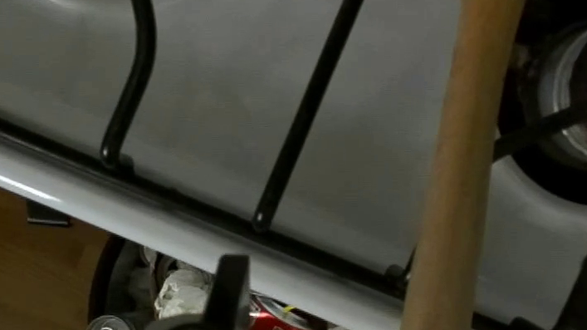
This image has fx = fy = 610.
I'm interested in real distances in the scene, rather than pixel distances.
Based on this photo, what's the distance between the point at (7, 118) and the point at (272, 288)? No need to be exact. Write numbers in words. Thirteen centimetres
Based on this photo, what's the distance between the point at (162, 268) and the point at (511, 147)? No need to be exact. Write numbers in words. Forty-one centimetres
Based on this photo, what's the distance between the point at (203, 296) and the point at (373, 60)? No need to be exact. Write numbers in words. Thirty-two centimetres
